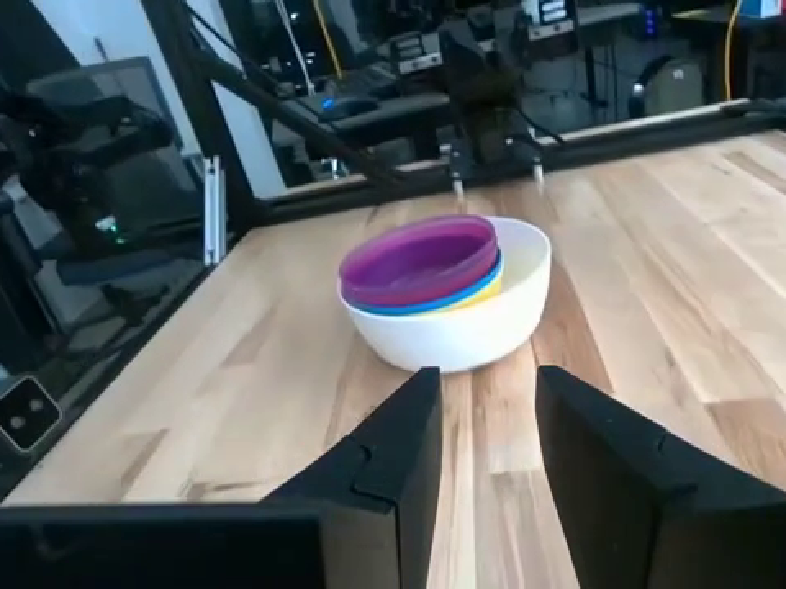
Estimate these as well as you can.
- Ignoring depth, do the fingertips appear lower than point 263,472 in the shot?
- No.
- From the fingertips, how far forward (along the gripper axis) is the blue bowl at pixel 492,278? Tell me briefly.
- Estimated 24.3 centimetres.
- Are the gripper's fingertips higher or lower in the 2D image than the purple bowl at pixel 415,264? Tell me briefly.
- In the 2D image, the gripper's fingertips appear lower than the purple bowl at pixel 415,264.
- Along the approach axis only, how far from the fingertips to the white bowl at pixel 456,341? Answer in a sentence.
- It's 21.1 centimetres.
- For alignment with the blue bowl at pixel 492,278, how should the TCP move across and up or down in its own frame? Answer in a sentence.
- Aligning the claw with the blue bowl at pixel 492,278 in gripper coordinates takes 2.3 centimetres to the right and 5.9 centimetres down.
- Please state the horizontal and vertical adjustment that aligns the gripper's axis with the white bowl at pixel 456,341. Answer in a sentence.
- The alignment correction needed for the white bowl at pixel 456,341 in the gripper's own frame is 0.1 centimetres to the left and 9.0 centimetres down.
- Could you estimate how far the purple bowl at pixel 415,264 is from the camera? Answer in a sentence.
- I'd estimate 44.1 centimetres.
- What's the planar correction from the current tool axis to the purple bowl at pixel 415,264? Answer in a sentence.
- It's 3.3 centimetres to the left and 7.4 centimetres down.
